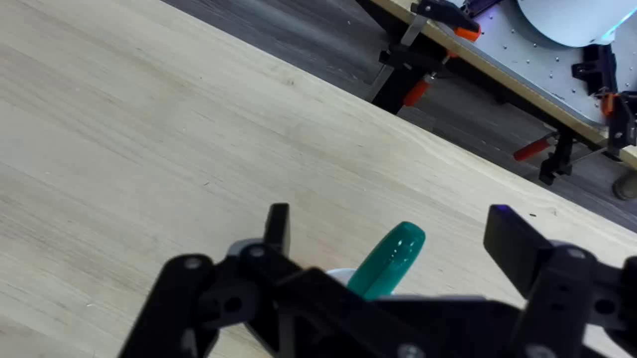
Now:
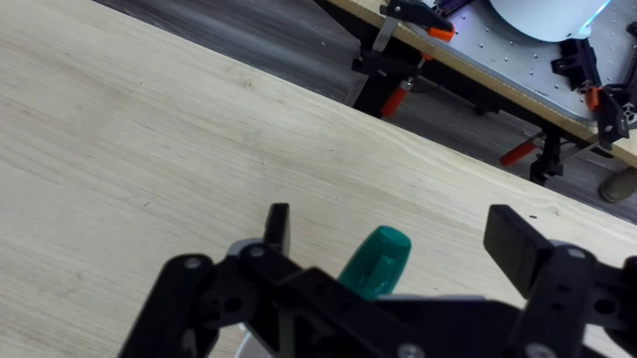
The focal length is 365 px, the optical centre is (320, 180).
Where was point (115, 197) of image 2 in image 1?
[181, 177]
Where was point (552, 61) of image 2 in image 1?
[573, 65]
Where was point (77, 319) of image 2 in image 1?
[154, 272]
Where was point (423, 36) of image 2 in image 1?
[450, 34]
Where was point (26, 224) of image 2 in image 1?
[113, 195]
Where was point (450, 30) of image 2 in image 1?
[476, 30]
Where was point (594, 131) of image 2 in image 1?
[605, 136]
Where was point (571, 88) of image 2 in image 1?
[588, 93]
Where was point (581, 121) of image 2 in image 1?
[593, 125]
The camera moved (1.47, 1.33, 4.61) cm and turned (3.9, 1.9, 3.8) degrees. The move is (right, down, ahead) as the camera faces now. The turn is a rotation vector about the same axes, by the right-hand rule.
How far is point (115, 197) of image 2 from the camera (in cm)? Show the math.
Match in image 1: (181, 177)
Lens distortion: small
With the camera's turn undone = (181, 177) rotated by (-3.9, -1.9, -3.8) degrees = (168, 212)
Parallax in x = 168 − 115 = 53 px
Pixels from centre = 168 − 320 = -152 px
Depth = (focal length × move right − pixels from centre × move ahead) ÷ parallax = (365 × 1.47 − (-152) × 4.61) ÷ 53 = (536.55 − (-700.72)) ÷ 53 = 1237.27 ÷ 53 = 23.3 cm
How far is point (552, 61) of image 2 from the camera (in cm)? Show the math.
Match in image 1: (573, 65)
Lens distortion: small
With the camera's turn undone = (573, 65) rotated by (-3.9, -1.9, -3.8) degrees = (544, 79)
Parallax in y = 79 − 61 = 18 px
Pixels from centre = 79 − 180 = -101 px
Depth = (focal length × move down − pixels from centre × move ahead) ÷ parallax = (365 × 1.33 − (-101) × 4.61) ÷ 18 = (485.45 − (-465.61)) ÷ 18 = 951.06 ÷ 18 = 52.8 cm
